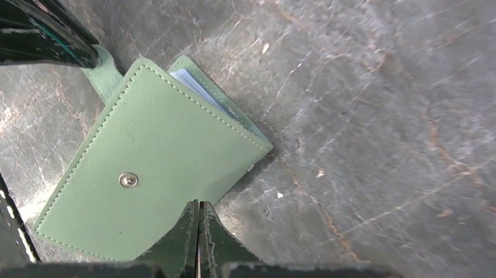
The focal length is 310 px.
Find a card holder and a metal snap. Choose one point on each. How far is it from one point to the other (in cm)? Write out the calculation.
Card holder: at (167, 153), depth ≈ 14.5 cm
Metal snap: at (129, 179), depth ≈ 14.9 cm
Offset in the image plane ≈ 2.2 cm
Depth offset = 14.9 - 14.5 = 0.4 cm
Straight-line distance = √(offset in the image plane² + depth offset²) = √(2.2² + 0.4²) = 2.2 cm
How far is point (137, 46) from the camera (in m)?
0.192
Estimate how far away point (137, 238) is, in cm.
16.9
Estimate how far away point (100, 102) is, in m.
0.207
